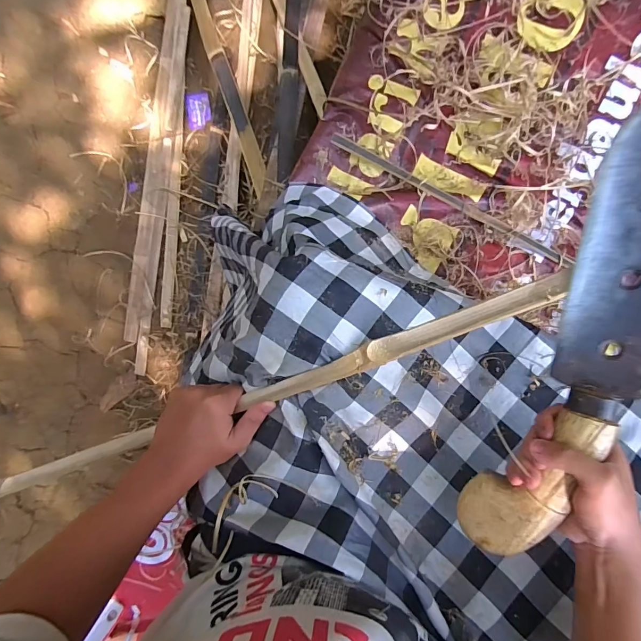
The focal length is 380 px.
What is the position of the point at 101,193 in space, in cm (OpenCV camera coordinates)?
(-53.8, -30.7, 108.8)

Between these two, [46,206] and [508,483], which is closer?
[508,483]

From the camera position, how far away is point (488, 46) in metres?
0.52

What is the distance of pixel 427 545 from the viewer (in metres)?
0.37

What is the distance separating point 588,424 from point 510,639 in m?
0.25

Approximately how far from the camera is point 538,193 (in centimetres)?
49.9

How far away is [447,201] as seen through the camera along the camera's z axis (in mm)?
527

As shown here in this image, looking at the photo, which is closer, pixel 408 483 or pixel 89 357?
pixel 408 483

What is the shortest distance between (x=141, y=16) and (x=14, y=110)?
392mm

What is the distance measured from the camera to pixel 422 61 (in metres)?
0.54

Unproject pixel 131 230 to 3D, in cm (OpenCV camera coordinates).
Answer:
(-46.6, -21.8, 107.6)

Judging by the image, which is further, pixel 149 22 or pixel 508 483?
pixel 149 22

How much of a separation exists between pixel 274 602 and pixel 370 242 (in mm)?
398

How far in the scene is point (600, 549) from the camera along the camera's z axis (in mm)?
252

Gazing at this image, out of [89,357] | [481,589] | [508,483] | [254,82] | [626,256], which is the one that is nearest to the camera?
[626,256]

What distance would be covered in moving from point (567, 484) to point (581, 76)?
1.678 ft

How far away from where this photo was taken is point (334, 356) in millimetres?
367

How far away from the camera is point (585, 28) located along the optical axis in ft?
1.63

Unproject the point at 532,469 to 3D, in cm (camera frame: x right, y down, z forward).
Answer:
(17.4, 12.2, 27.9)

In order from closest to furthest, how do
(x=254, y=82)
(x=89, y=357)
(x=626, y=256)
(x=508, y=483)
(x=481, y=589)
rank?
(x=626, y=256)
(x=508, y=483)
(x=481, y=589)
(x=254, y=82)
(x=89, y=357)

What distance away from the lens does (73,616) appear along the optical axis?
1.060 ft

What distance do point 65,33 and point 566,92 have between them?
1.17 m

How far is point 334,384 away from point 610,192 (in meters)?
0.27
